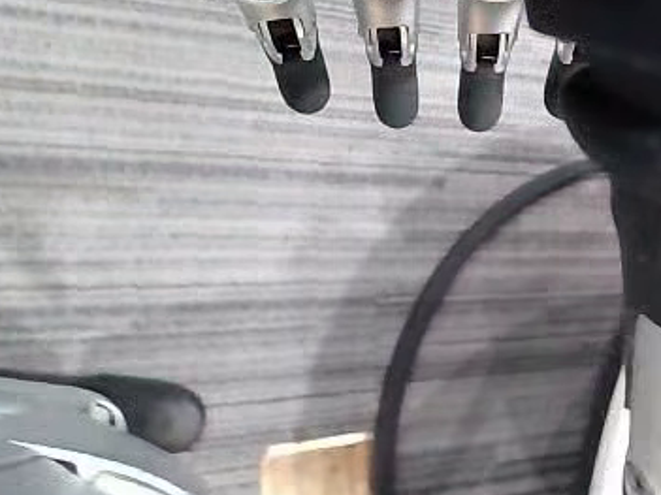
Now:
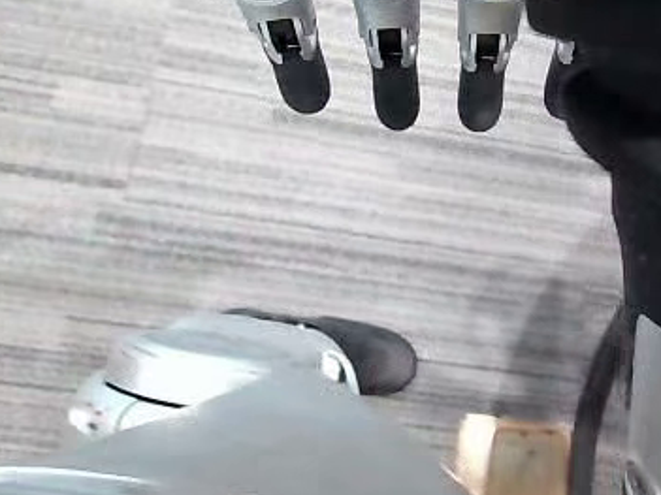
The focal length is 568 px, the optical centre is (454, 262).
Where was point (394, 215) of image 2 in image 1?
[153, 256]
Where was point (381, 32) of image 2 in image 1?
on the gripper
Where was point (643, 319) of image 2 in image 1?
on the gripper
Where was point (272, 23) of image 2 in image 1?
on the gripper
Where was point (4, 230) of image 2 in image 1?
out of view
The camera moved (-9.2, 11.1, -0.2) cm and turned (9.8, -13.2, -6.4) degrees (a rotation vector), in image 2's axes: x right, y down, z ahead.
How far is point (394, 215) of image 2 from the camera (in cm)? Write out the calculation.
Same point in image 1: (153, 256)
Lens distortion: small
Corrected for the turn = (153, 256) rotated by (-9.8, 13.2, 6.4) degrees = (300, 326)
Disparity in y = 326 - 215 = 111 px
Pixels from centre = 326 - 262 = 64 px
Depth = (focal length * move down - pixels from centre * move ahead) / disparity = (568 * 11.1 - 64 * (-0.2)) / 111 = (6304.8 - (-12.8)) / 111 = 6317.6 / 111 = 56.9 cm
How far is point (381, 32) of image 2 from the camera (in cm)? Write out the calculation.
Same point in image 1: it moves with the camera, so can't triangulate
Estimated depth ≈ 16.8 cm
